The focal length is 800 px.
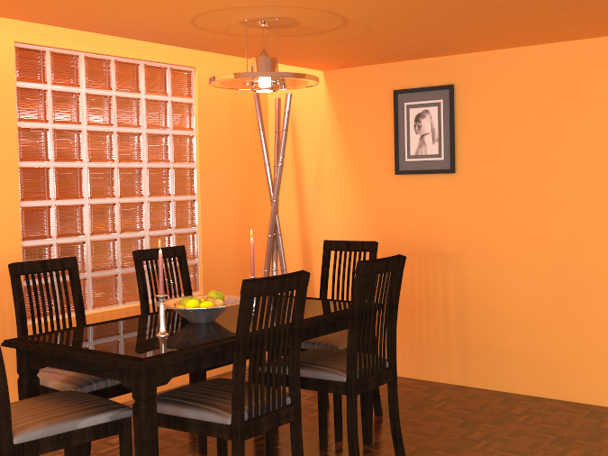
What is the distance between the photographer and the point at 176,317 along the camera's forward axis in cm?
305

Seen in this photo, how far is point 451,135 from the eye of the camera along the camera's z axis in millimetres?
4066

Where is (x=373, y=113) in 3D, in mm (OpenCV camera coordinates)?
(384, -635, 4387)

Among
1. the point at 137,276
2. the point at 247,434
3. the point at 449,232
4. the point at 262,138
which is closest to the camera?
the point at 247,434

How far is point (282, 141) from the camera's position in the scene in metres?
4.39

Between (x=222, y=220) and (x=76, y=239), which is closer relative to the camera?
(x=76, y=239)

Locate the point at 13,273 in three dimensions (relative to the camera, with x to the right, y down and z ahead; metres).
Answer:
(-1.07, 0.17, 3.02)

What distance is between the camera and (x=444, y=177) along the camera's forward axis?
13.6 ft

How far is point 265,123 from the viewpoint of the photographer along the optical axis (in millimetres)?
4841

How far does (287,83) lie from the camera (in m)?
3.17

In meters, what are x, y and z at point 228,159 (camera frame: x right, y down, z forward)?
(-0.43, -0.40, 4.60)

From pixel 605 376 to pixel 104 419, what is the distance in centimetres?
236

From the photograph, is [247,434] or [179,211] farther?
[179,211]

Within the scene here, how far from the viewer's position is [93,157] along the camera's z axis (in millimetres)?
3896

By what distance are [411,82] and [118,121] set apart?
5.00ft

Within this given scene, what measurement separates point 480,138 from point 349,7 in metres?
1.34

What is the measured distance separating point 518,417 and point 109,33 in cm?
244

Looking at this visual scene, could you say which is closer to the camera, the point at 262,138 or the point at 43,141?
the point at 43,141

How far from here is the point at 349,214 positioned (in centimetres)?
453

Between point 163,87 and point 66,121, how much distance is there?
25.0 inches

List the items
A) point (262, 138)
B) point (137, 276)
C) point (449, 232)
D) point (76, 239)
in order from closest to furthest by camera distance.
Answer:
point (137, 276) < point (76, 239) < point (449, 232) < point (262, 138)

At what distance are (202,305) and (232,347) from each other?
0.35 metres

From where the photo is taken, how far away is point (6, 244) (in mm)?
3539
